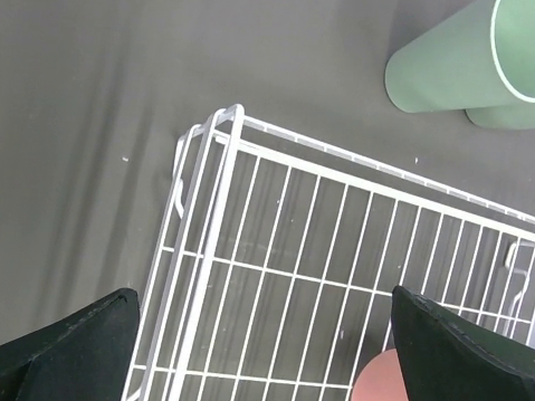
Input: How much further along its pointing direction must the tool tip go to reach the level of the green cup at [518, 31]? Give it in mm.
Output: Roughly 268 mm.
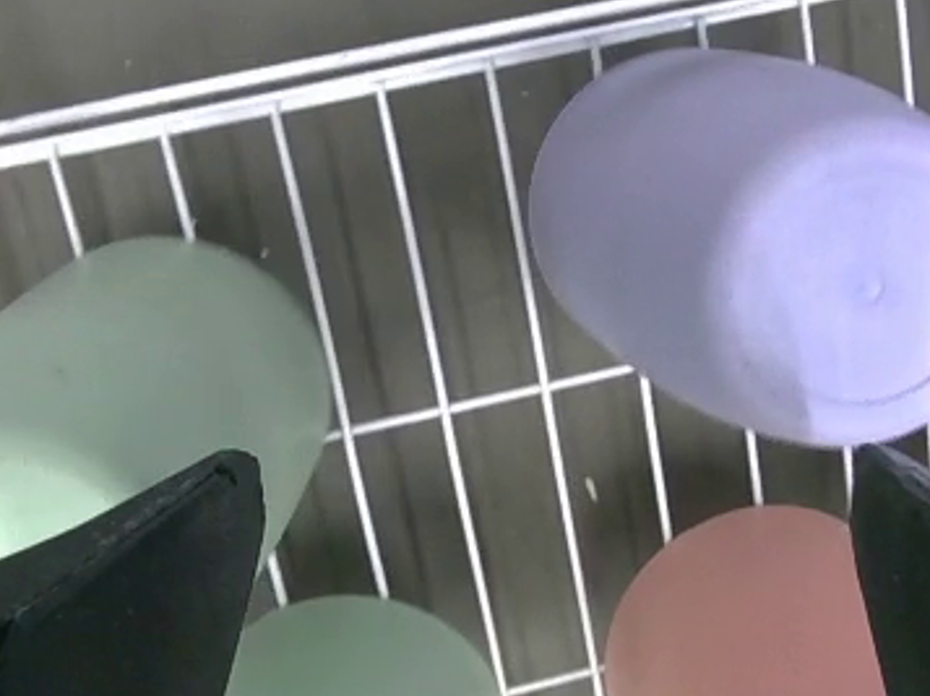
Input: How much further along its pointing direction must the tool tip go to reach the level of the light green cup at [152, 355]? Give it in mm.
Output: Roughly 29 mm.
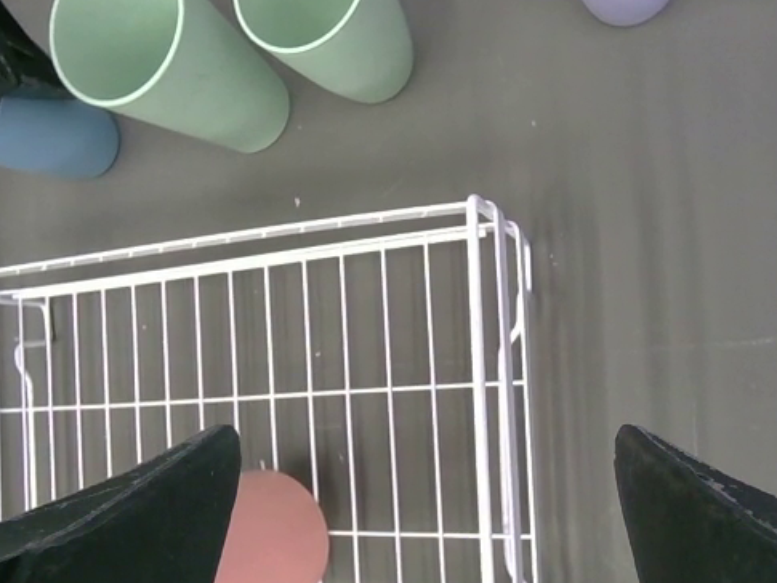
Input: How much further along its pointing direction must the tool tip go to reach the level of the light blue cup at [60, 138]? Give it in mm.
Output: Roughly 306 mm.
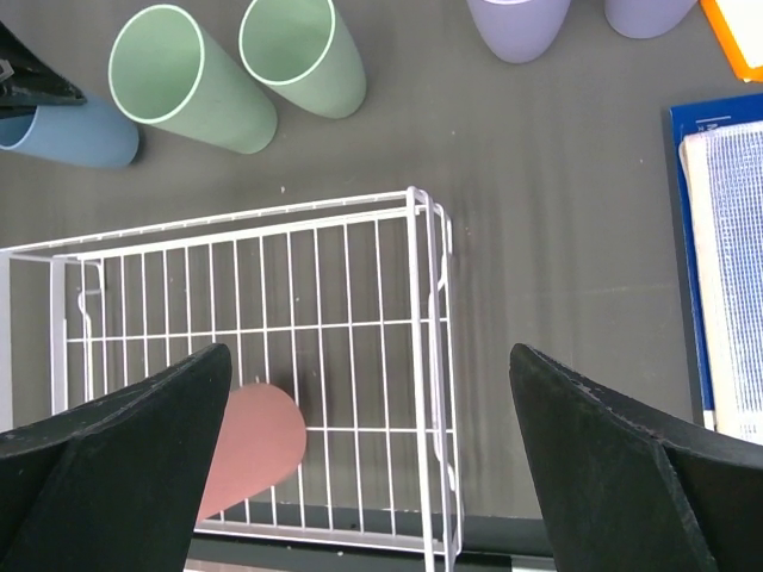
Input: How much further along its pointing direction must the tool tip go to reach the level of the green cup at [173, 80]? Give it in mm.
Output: Roughly 309 mm.
